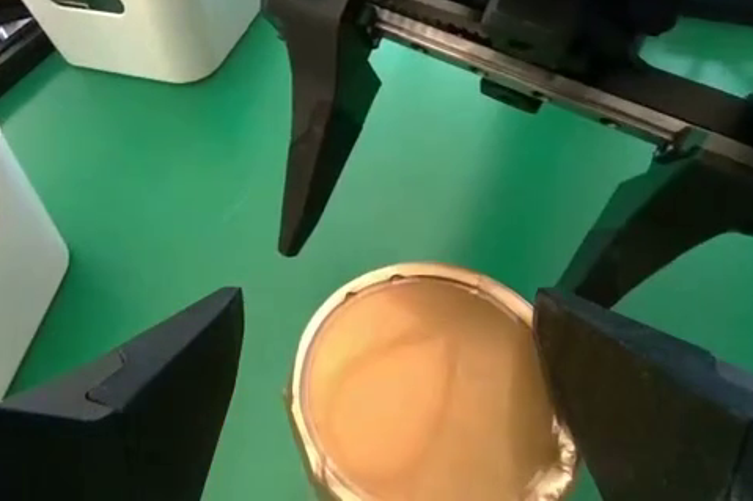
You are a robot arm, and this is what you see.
Should the end effector go left or right so it's aligned with the white tray at pixel column 11, row 242? Left.
What horizontal-and-vertical displacement aligns the gripper with the tan-lidded jar at pixel column 426, row 424? 0.010 m to the right; 0.020 m down.
How much reach is still needed along the approach axis to get level with the white tray at pixel column 11, row 242? 0.096 m.
